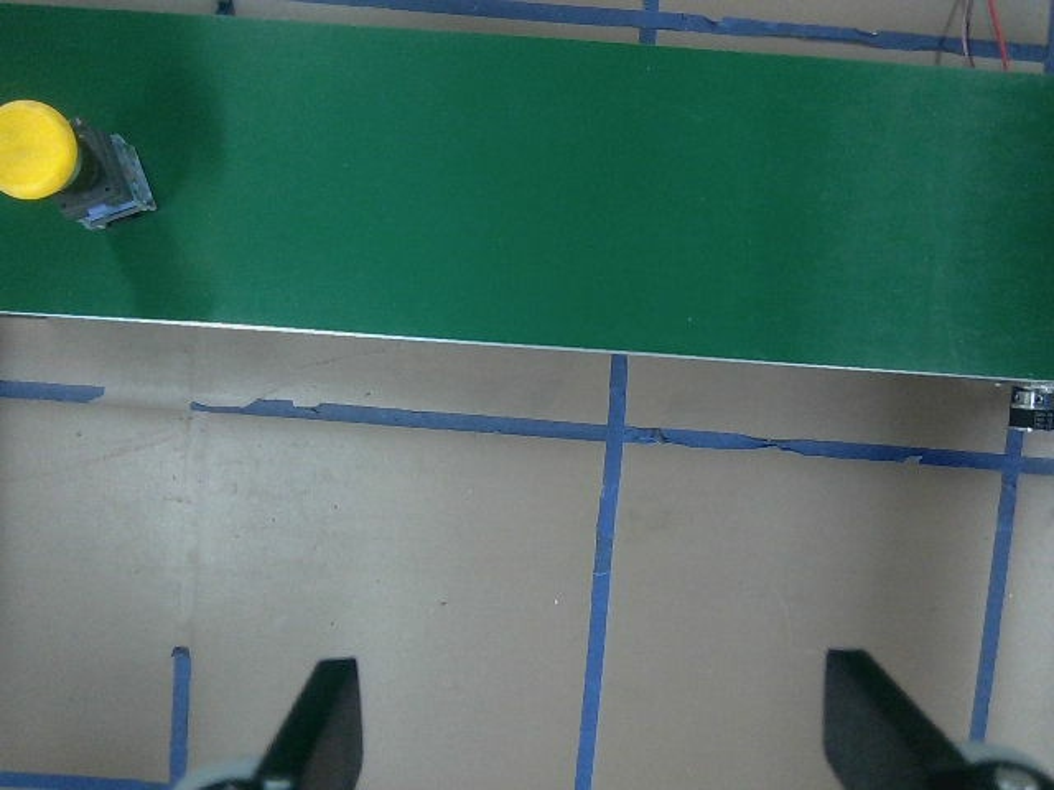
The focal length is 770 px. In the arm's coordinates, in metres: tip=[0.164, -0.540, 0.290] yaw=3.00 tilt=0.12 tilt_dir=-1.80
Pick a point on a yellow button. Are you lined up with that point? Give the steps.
Yellow button: at (38, 140)
Where the gripper would land: (548, 495)
Error right in the image ≈ -0.206 m
Error up in the image ≈ 0.167 m
Image right, in the arm's axes = (cos(yaw), sin(yaw)) = (cos(3.00), sin(3.00)) = (-0.990, 0.141)
Image up, in the arm's axes = (-sin(yaw), cos(yaw)) = (-0.141, -0.990)
Move = error right × image right + error up × image up = -0.206 × (-0.990, 0.141) + 0.167 × (-0.141, -0.990) = (0.180, -0.194) m
Target = tip + move = (0.164, -0.540) + (0.180, -0.194) = (0.344, -0.734) m
Distance to move = √(0.180² + (-0.194)²) = 0.265 m
Lined up (within 0.02 m)? 0.265 ≥ 0.02, so no
